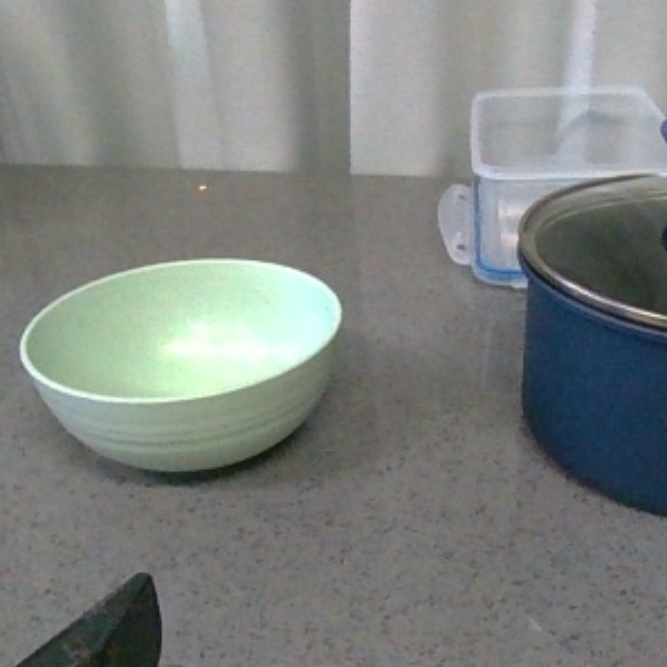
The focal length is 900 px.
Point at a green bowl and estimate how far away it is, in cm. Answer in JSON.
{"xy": [178, 364], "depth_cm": 42.7}
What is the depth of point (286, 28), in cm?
69.6
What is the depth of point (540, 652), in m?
0.29
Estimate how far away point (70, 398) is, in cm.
33.1
